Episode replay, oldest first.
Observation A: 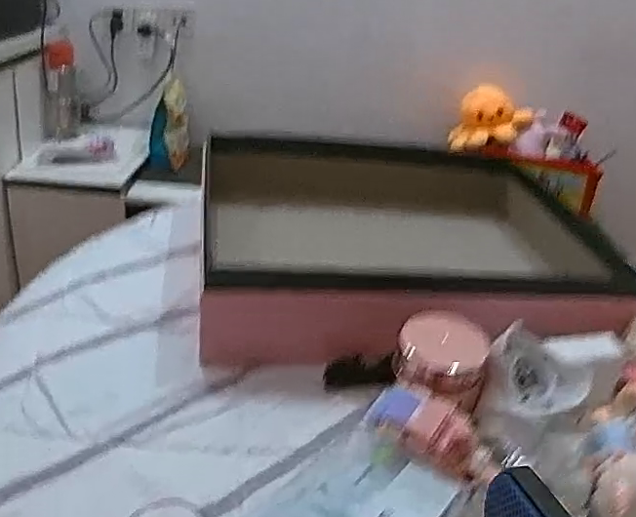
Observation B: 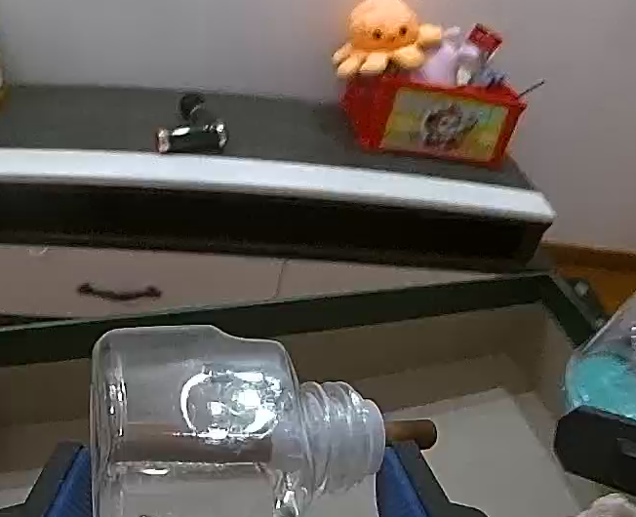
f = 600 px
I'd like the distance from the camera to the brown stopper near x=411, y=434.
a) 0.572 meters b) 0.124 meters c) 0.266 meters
b
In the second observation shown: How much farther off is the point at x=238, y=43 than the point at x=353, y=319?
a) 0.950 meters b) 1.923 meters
a
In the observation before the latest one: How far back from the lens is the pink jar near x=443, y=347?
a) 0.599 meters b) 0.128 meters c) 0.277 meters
c
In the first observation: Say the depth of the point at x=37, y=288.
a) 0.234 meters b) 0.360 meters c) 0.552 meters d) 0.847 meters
b
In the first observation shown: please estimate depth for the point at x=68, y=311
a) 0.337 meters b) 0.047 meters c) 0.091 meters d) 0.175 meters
a
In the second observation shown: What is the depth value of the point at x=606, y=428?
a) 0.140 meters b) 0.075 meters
a
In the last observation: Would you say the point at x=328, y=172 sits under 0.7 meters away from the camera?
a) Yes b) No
b
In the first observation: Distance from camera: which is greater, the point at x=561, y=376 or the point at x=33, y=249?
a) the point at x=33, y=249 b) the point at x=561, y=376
a
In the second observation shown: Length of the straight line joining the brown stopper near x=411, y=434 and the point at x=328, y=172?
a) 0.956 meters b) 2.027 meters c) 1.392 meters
a
